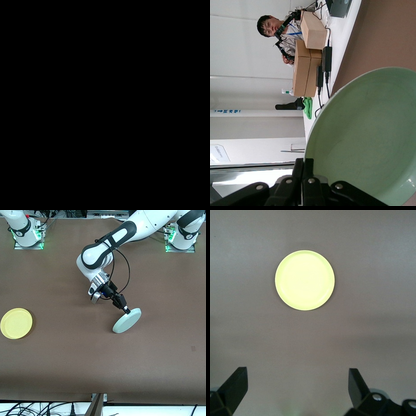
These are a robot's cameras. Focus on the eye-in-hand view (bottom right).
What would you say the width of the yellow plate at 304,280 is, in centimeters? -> From the image, the width of the yellow plate at 304,280 is estimated at 18.5 cm.
